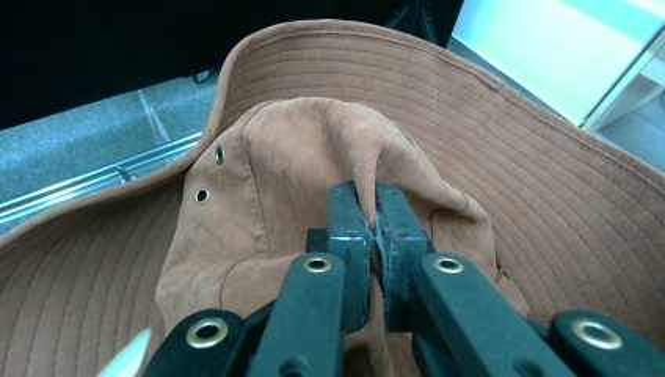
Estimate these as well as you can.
> How far does the camera sit from pixel column 199, row 57? Report lengths in cm. Digits only.
124.2
> Is it the case that pixel column 595, row 107 lies farther from the camera than pixel column 643, row 47? Answer yes or no.
Yes.
> From where the camera sits, does pixel column 33, row 68 lie nearer than pixel column 587, row 43? Answer yes or no.
Yes.
